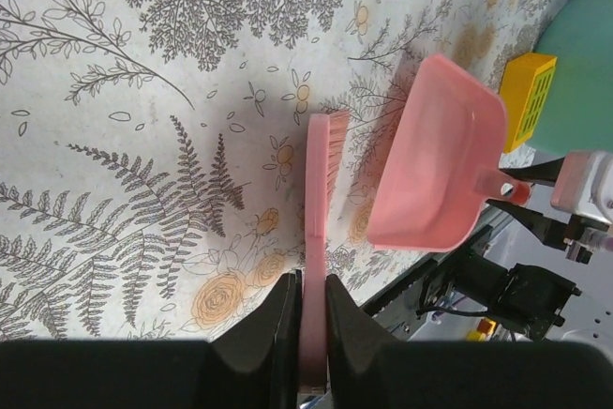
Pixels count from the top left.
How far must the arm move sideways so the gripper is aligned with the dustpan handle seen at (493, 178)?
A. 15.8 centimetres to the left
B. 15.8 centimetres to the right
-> B. 15.8 centimetres to the right
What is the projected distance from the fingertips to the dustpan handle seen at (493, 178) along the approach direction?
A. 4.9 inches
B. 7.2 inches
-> B. 7.2 inches
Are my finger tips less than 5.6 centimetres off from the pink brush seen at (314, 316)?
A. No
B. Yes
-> B. Yes
